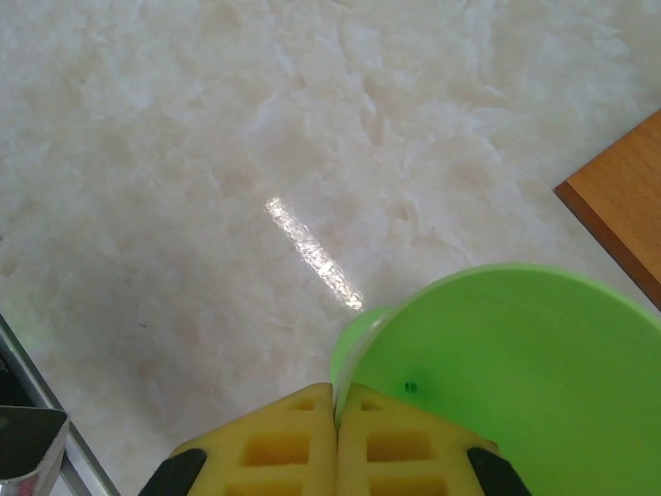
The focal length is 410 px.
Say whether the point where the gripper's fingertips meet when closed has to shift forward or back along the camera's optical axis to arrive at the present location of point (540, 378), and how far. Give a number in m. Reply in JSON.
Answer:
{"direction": "forward", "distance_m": 0.026}

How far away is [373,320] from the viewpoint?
0.257 metres

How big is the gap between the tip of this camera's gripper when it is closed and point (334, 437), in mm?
26

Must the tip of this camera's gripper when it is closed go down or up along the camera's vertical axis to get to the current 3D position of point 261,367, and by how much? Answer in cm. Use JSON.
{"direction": "down", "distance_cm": 4.0}

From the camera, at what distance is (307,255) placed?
274 millimetres

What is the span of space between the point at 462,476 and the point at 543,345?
0.071 meters

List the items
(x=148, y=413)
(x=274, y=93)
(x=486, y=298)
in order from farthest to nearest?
(x=274, y=93), (x=148, y=413), (x=486, y=298)

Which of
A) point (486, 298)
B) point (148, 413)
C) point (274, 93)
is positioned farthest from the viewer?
point (274, 93)

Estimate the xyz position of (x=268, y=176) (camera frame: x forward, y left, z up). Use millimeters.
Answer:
(286, 44, 54)

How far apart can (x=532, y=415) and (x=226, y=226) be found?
0.220 meters

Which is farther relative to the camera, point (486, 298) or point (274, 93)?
point (274, 93)

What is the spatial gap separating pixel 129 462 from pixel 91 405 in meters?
0.046

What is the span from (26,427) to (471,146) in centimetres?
27.4

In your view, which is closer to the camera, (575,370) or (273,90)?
(575,370)

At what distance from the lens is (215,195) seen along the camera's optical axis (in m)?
0.287

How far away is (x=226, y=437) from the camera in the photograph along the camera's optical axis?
0.067m

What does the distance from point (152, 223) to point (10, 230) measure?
0.111 m

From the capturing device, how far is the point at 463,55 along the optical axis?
0.940ft

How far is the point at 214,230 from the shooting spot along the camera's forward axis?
0.929 feet

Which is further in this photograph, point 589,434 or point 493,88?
point 493,88

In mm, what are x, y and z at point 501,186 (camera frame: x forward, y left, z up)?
(270, -114, 44)

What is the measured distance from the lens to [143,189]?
0.293 meters

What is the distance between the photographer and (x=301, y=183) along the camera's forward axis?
0.928ft

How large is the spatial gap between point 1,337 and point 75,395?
7.1cm

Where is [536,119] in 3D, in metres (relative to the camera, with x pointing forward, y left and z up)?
(0.274, -0.140, 0.091)

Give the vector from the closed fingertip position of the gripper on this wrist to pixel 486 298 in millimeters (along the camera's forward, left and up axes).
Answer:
(17, -42, 23)

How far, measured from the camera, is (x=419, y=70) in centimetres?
28.8
